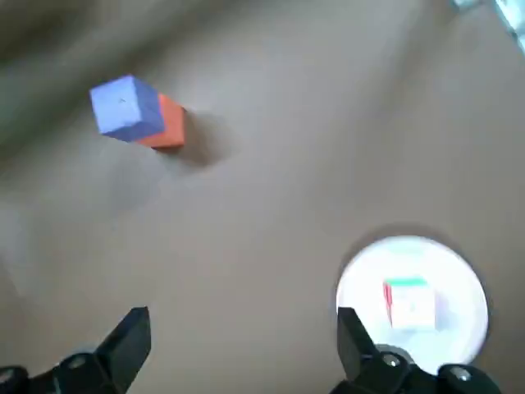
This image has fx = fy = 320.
- fingertip line-up move for the orange block located at 172,137: left 13 cm / up 11 cm
